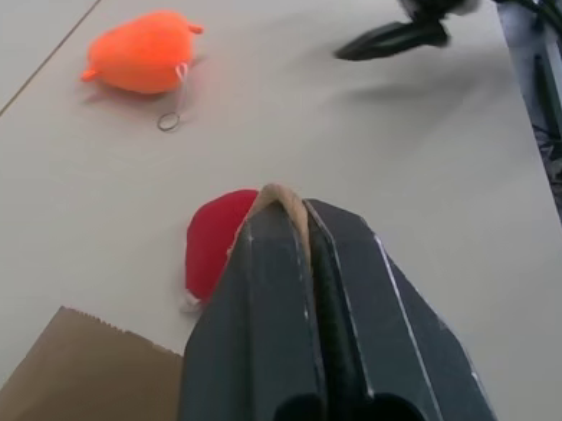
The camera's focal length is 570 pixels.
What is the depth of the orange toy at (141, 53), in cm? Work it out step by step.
Real span: about 6.3 cm
Edges: (133, 91), (150, 12)
Span in pixels = sqrt((150 - 133)^2 + (91 - 12)^2) = 81 px
Depth = focal length * real span / span in pixels = 570 * 6.3 / 81 = 44.3 cm
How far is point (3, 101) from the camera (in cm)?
46.7
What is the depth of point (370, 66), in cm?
49.6
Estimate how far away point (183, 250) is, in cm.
34.3
